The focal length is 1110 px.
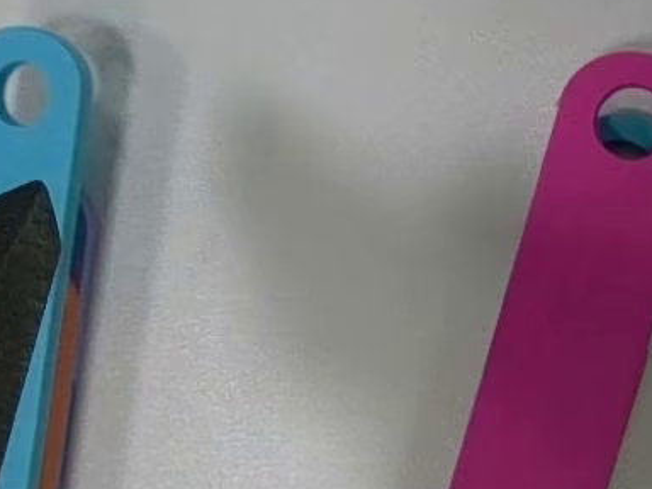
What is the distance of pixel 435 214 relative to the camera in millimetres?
158

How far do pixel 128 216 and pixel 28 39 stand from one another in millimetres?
30

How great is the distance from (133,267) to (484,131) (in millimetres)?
58

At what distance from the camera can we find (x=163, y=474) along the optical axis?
0.563 feet

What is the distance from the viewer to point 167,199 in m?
0.171

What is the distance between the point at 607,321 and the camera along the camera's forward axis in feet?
0.457

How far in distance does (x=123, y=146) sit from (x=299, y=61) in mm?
31

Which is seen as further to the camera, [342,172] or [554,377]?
[342,172]

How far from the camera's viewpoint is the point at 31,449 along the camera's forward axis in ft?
0.547

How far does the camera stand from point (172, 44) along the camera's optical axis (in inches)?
6.70

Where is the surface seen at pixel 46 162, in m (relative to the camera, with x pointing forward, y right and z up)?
(0.163, -0.040, 0.012)

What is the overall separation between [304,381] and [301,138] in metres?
0.036

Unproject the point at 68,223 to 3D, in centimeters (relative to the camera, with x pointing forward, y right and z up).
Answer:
(16.5, -3.7, 0.3)

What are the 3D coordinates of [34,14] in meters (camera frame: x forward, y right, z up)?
(0.177, -0.045, 0.036)

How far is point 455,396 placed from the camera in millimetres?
157

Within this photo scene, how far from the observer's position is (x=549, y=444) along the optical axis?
14.2 cm

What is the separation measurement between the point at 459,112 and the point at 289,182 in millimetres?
27

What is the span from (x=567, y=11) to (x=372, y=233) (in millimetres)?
42

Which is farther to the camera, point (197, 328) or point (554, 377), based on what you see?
point (197, 328)

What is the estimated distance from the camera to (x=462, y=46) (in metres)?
0.156
